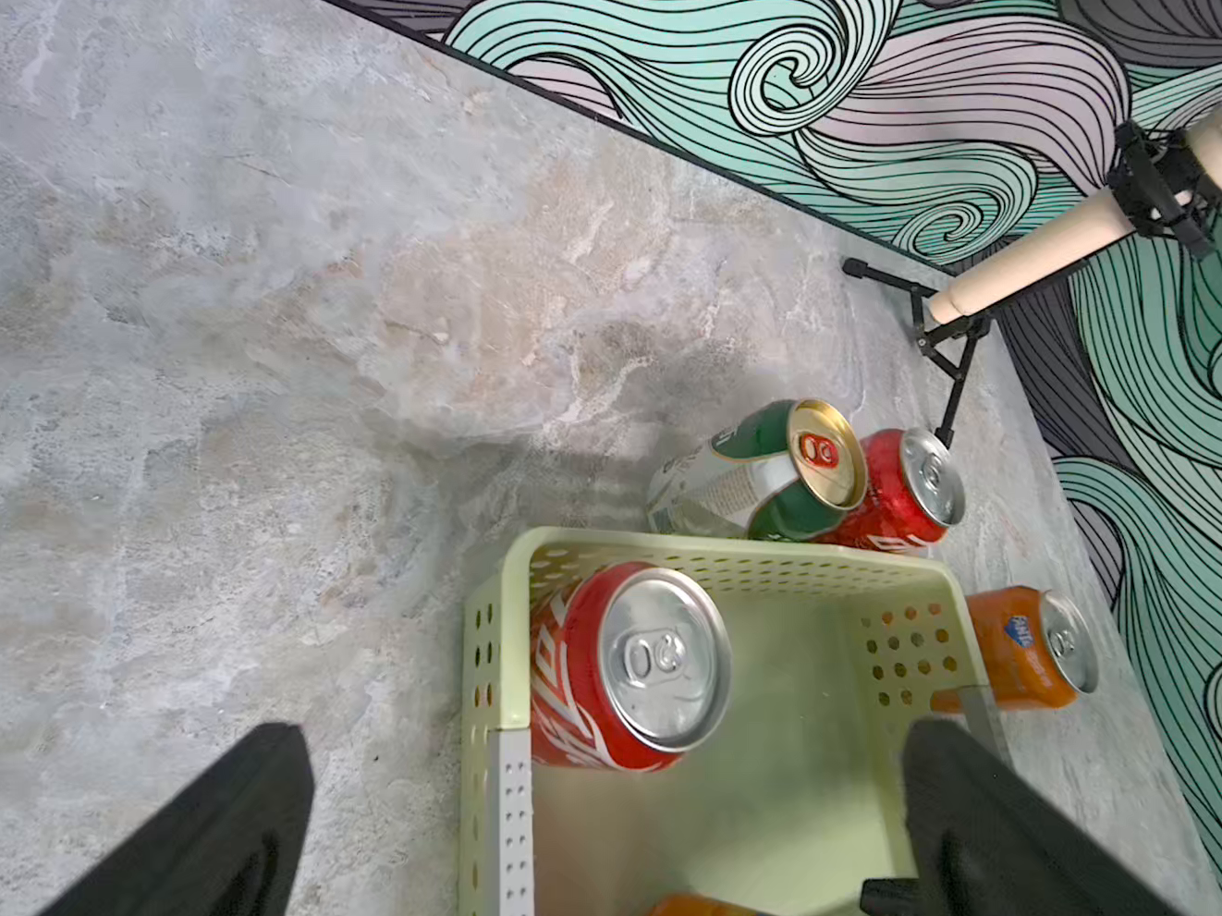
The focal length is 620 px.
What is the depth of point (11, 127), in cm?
26.8
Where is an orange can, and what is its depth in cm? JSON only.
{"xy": [1037, 645], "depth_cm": 34.5}
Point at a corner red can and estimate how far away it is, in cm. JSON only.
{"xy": [630, 656], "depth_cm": 20.2}
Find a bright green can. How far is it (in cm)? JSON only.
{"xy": [773, 479], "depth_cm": 29.5}
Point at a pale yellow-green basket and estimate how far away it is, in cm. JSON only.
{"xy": [766, 825], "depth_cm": 33.3}
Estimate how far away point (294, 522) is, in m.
0.270
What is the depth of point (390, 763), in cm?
25.6
